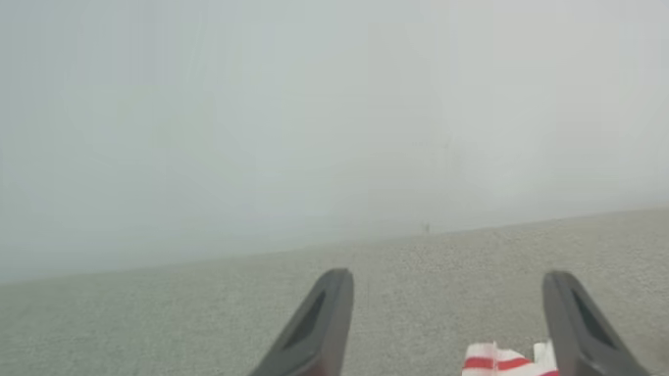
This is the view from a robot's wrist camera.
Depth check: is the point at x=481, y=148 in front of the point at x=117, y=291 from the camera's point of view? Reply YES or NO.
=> NO
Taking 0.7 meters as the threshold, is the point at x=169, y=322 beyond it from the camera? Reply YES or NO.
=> NO
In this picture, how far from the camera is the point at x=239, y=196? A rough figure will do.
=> 0.50 meters
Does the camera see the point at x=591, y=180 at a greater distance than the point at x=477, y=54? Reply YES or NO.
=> YES
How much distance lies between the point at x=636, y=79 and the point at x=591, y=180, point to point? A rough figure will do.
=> 0.13 meters
